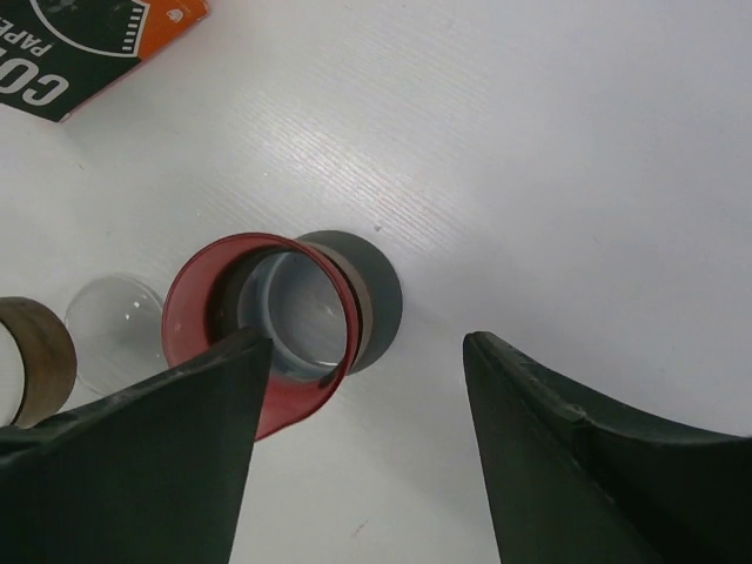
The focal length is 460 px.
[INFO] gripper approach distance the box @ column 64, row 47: 190 mm
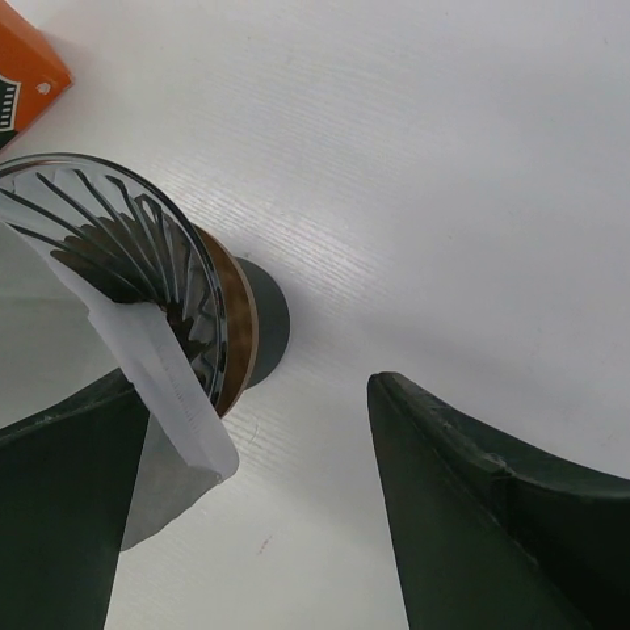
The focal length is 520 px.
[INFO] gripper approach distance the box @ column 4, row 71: 240 mm
